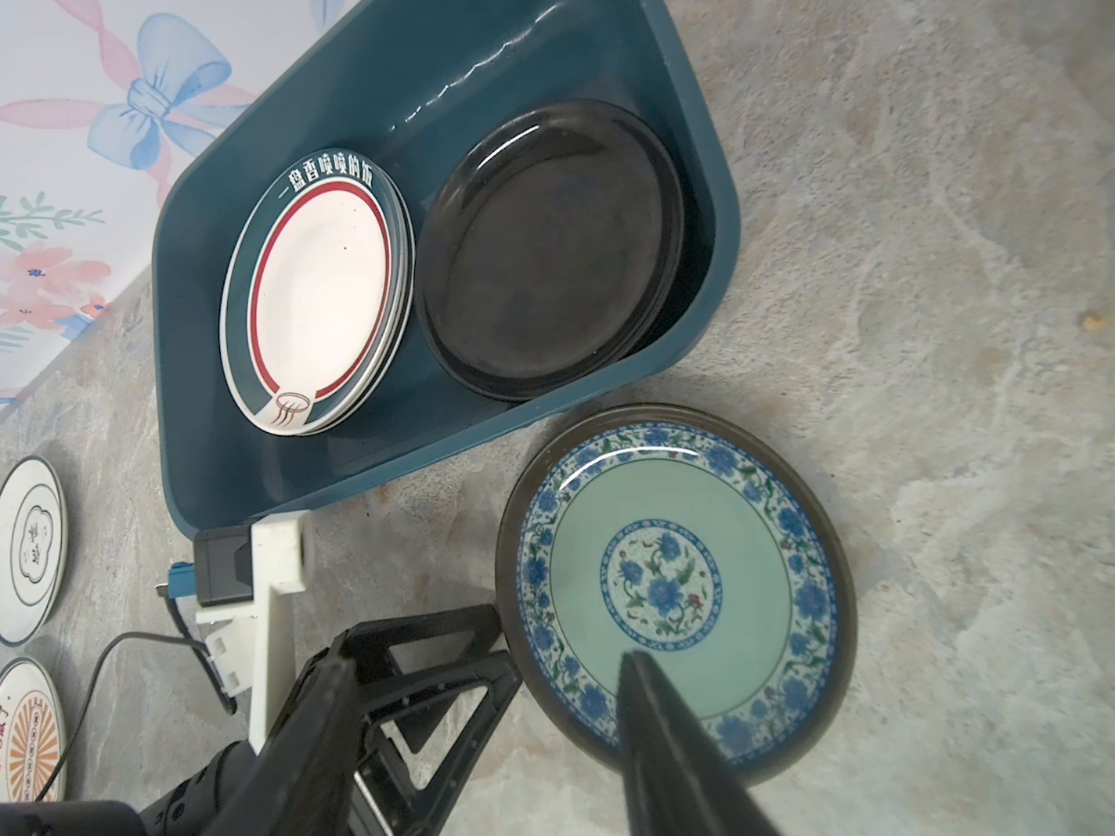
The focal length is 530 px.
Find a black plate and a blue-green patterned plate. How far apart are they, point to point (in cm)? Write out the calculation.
Black plate: at (551, 242), depth: about 27.8 cm
Blue-green patterned plate: at (666, 545), depth: about 25.0 cm
Difference across the image: about 15.1 cm
Depth difference = 27.8 - 25.0 = 2.8 cm
Straight-line distance = sqrt(difference across the image^2 + depth difference^2) = sqrt(15.1^2 + 2.8^2) = 15.4 cm
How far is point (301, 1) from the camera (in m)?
0.386
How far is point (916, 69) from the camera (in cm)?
22.4
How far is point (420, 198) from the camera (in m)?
0.344
